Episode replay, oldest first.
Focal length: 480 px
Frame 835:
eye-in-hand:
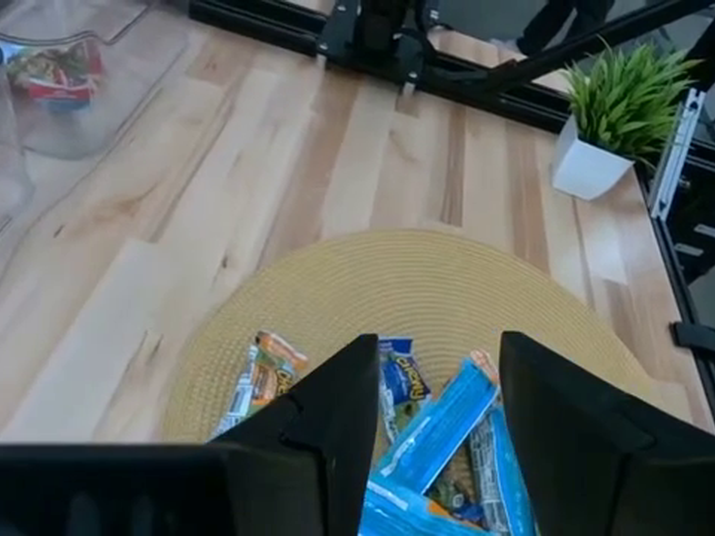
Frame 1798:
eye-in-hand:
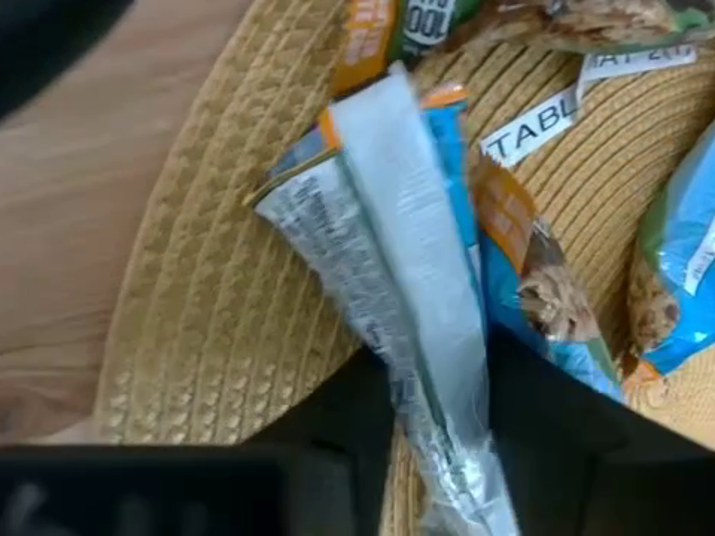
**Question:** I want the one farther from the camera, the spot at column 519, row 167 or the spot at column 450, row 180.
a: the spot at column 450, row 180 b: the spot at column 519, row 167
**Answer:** b

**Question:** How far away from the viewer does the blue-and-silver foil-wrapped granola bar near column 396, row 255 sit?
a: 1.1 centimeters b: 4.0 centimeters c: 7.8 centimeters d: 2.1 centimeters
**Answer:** c

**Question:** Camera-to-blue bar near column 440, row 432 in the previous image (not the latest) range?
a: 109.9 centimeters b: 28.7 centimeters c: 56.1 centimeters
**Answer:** b

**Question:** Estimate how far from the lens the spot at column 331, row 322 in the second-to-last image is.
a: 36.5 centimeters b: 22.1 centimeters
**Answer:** a

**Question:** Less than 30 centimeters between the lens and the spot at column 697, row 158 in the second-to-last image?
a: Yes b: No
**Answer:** b

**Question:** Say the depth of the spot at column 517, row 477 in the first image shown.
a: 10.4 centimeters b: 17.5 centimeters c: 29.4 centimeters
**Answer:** c

